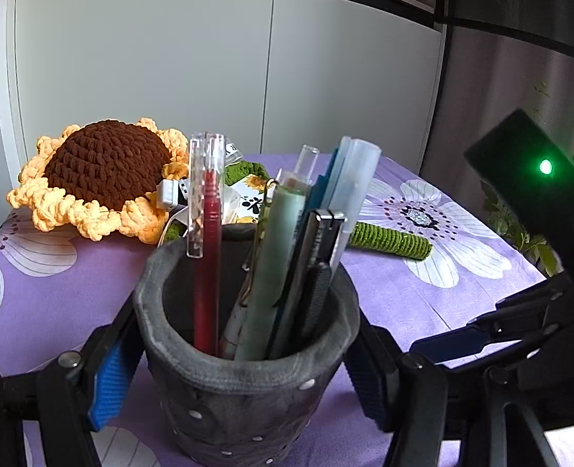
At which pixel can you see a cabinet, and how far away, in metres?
(140,84), 0.505 metres

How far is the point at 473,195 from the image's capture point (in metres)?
0.804

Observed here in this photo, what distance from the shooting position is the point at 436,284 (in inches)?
10.45

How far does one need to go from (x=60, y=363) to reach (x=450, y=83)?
1.042 metres

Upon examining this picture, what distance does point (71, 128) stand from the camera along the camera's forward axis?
0.307 metres

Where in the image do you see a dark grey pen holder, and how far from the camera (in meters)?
(249, 400), 0.071 meters

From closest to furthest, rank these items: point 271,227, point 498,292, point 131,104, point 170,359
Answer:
point 170,359, point 271,227, point 498,292, point 131,104

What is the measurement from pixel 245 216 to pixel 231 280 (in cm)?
14.1

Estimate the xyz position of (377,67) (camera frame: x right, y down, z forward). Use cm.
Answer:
(23.5, -40.0, 68.5)

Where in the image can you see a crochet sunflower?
(109,182)

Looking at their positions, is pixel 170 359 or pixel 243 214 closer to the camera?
pixel 170 359

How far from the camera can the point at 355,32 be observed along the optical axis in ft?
2.014

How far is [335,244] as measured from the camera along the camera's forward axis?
0.089 m

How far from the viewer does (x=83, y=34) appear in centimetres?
40.3

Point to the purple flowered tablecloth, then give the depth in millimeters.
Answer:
[47, 286], 190 millimeters

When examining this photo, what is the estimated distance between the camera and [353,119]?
2.430 ft

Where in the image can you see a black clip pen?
[319, 260]

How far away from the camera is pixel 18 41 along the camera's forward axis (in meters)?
0.342

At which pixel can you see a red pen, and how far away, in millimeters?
[206,239], 100 millimeters

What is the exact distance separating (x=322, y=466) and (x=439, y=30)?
99.0 cm

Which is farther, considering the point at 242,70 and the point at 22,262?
the point at 242,70

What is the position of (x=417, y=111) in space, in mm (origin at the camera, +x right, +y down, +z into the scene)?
(386, -341, 812)

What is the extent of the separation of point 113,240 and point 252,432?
228 mm
